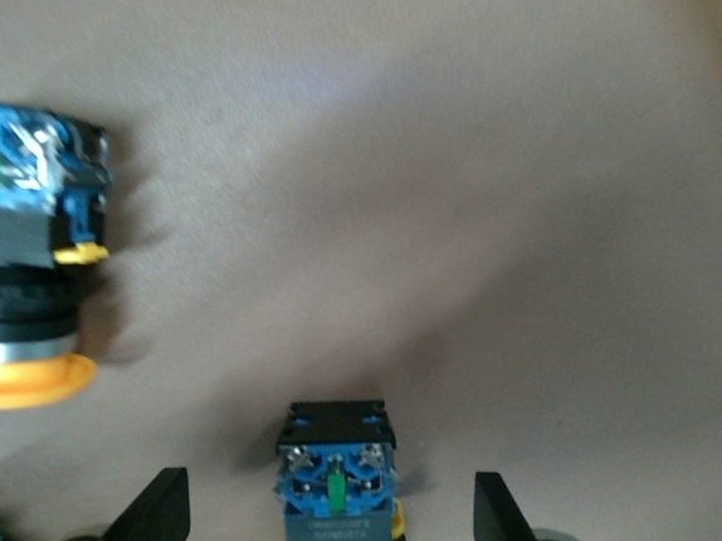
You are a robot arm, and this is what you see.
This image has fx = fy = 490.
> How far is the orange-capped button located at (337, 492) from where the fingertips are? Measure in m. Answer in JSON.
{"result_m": 0.021}
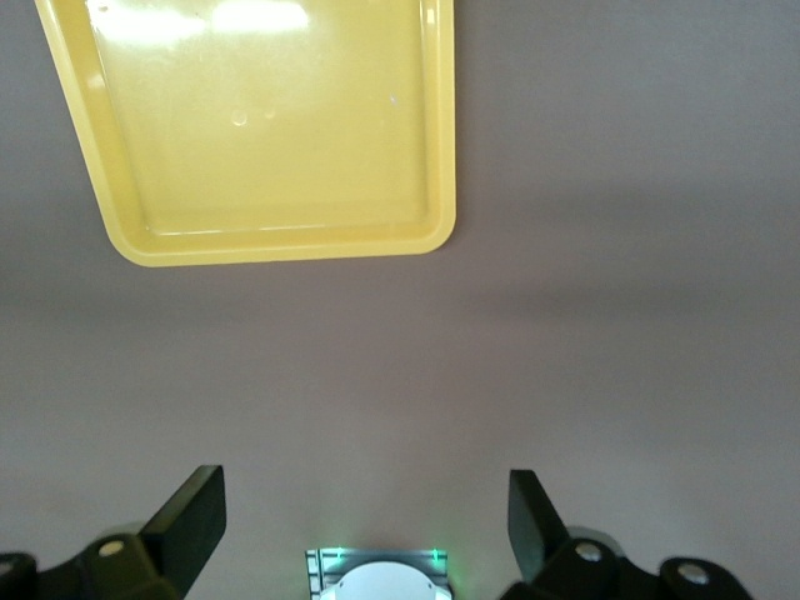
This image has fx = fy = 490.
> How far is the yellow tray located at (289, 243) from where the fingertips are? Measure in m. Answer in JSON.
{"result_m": 0.344}
